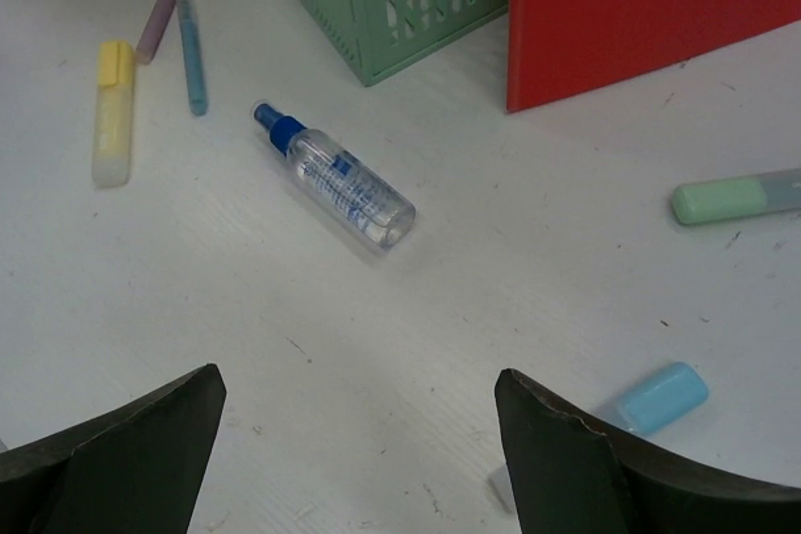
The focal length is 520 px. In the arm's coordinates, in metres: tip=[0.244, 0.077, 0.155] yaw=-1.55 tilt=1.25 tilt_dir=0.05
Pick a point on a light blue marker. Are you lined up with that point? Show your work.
Light blue marker: at (656, 397)
Spot straight below the gripper: (388, 444)
Gap right in the image ≈ 0.137 m
Gap up in the image ≈ 0.019 m
Image right, in the arm's axes = (cos(yaw), sin(yaw)) = (cos(-1.55), sin(-1.55)) = (0.021, -1.000)
Image up, in the arm's axes = (-sin(yaw), cos(yaw)) = (1.000, 0.021)
Move = gap right × image right + gap up × image up = 0.137 × (0.021, -1.000) + 0.019 × (1.000, 0.021) = (0.022, -0.137) m
New position = tip + move = (0.244, 0.077) + (0.022, -0.137) = (0.266, -0.060) m
Distance to move = √(0.022² + (-0.137)²) = 0.139 m
Lined up (within 0.02 m)? 0.139 ≥ 0.02, so no
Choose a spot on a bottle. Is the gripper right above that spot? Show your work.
Bottle: at (341, 182)
Spot straight below the gripper: (388, 444)
Gap right in the image ≈ -0.026 m
Gap up in the image ≈ 0.150 m
Image right, in the arm's axes = (cos(yaw), sin(yaw)) = (cos(-1.55), sin(-1.55)) = (0.021, -1.000)
Image up, in the arm's axes = (-sin(yaw), cos(yaw)) = (1.000, 0.021)
Move = gap right × image right + gap up × image up = -0.026 × (0.021, -1.000) + 0.150 × (1.000, 0.021) = (0.149, 0.029) m
New position = tip + move = (0.244, 0.077) + (0.149, 0.029) = (0.393, 0.106) m
Distance to move = √(0.149² + 0.029²) = 0.152 m
Lined up (within 0.02 m)? 0.152 ≥ 0.02, so no
